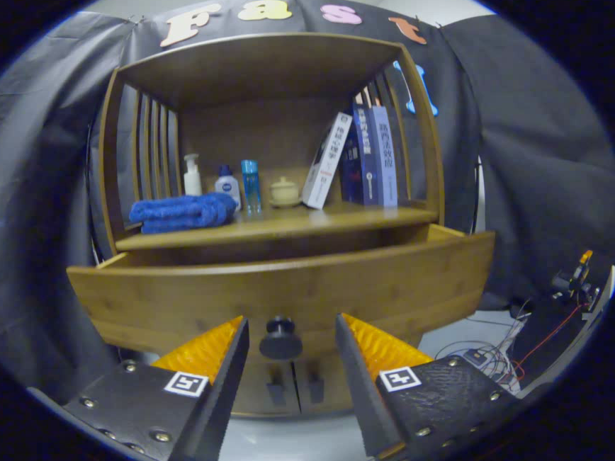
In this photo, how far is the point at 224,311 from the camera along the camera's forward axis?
0.17 m

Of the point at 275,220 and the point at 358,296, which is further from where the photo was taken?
the point at 275,220

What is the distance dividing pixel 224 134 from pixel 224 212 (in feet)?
1.26

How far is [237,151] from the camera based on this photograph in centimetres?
61.4

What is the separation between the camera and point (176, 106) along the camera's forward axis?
19.37 inches

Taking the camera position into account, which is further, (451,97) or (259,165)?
(451,97)

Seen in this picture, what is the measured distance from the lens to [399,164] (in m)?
0.44

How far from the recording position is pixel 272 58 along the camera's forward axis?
343mm

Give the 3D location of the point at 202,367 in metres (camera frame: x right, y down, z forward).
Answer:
(-0.044, 0.068, 0.075)

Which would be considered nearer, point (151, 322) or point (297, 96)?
point (151, 322)

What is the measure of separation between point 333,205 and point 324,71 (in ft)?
1.26

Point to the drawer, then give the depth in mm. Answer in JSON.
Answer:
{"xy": [286, 288], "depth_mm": 171}

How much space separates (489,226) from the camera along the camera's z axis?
0.89 m

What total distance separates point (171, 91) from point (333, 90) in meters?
0.44

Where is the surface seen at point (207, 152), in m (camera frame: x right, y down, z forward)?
(-0.290, -0.263, 0.599)

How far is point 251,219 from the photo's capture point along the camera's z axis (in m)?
0.42

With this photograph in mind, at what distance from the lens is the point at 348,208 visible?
1.581ft

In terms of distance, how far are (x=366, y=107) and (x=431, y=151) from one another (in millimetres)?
224
